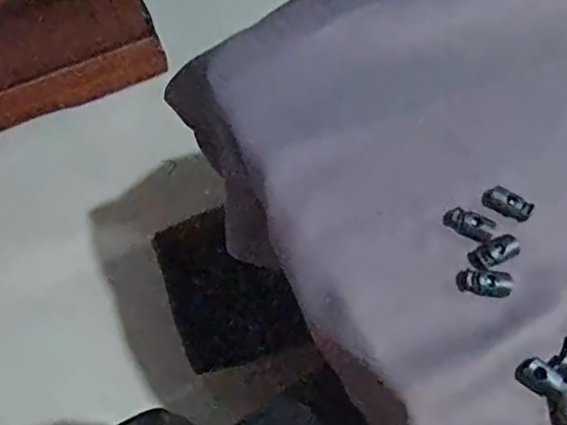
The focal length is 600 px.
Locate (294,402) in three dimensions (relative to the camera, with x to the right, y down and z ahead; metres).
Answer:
(0.008, 0.138, 0.435)

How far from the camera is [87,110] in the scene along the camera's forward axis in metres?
1.148

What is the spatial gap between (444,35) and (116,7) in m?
0.643

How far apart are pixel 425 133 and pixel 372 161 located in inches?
1.92

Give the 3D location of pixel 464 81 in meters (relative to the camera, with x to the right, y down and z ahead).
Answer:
(0.133, -0.097, 0.443)

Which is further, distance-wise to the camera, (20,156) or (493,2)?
(20,156)

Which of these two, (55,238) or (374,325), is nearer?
(374,325)

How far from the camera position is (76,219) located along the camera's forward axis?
1.284m

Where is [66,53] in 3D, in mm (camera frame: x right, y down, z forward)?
(-351, -256, 971)

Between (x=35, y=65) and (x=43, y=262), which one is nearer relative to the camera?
(x=35, y=65)

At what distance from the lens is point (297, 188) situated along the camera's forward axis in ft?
1.283

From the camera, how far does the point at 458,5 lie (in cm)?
47.4

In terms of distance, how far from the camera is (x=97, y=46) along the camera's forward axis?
0.993 metres

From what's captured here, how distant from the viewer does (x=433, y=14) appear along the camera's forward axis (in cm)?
47.0

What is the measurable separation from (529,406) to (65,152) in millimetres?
1059

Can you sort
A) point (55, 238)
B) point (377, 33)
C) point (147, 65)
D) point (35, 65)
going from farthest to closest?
point (55, 238) > point (147, 65) > point (35, 65) > point (377, 33)

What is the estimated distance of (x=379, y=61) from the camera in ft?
1.440

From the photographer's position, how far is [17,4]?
839 millimetres

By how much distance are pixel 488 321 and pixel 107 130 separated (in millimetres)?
1005

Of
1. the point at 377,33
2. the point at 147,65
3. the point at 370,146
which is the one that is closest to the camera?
the point at 370,146

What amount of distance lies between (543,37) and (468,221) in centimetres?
18.3

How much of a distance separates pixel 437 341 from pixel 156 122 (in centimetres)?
99.0

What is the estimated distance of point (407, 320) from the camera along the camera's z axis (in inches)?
14.11
